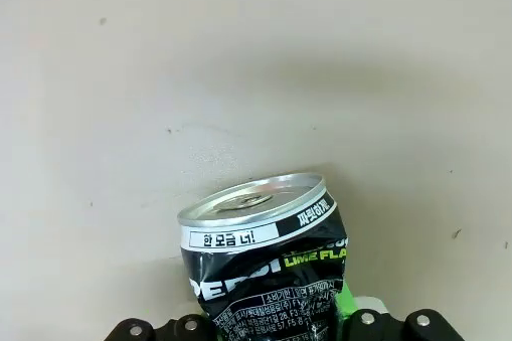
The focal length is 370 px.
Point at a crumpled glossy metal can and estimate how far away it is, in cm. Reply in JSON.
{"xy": [268, 284], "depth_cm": 10.9}
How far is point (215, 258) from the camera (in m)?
0.11
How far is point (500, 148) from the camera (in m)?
0.15
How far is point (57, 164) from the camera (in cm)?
15.7
